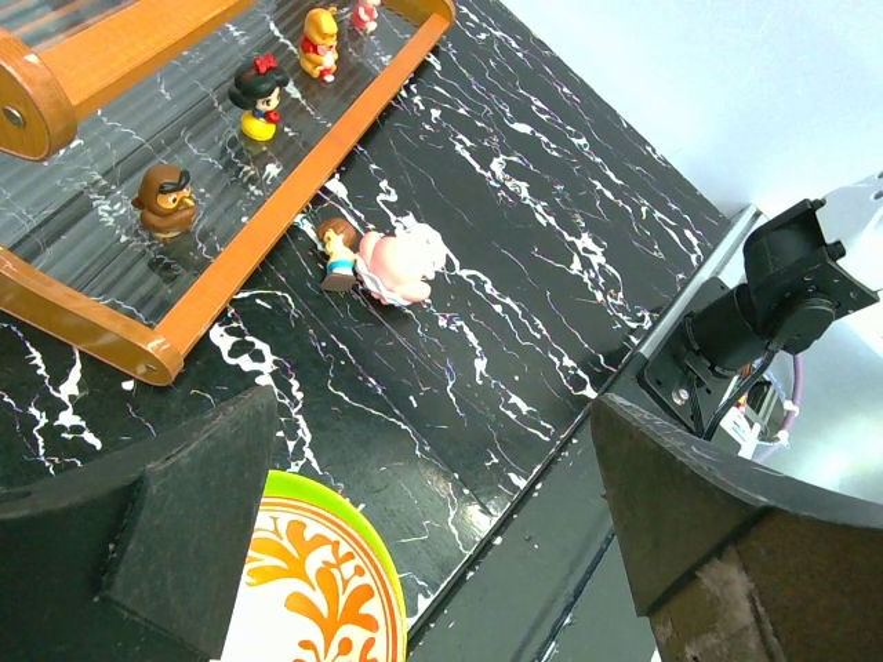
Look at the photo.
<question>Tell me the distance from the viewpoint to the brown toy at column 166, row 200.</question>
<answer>Around 28.1 cm.</answer>
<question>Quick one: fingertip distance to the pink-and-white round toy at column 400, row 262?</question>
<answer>Around 22.1 cm.</answer>
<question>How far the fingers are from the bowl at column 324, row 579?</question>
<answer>Around 14.5 cm.</answer>
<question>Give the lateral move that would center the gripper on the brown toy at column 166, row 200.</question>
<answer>Left: 14.5 cm.</answer>
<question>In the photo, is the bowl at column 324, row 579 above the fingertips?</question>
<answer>No.</answer>
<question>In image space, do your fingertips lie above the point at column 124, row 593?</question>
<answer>Yes.</answer>
